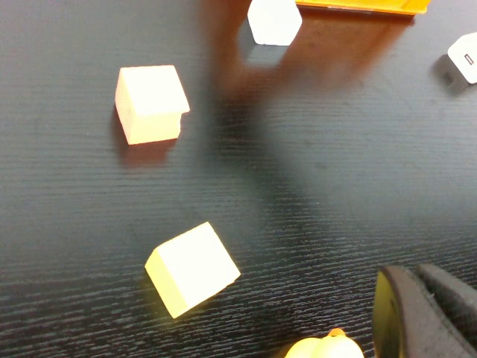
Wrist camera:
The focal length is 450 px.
Question: Check whether the yellow foam cube at (191, 268) measures more than 3 centimeters from side to side. (Y/N)
Answer: Y

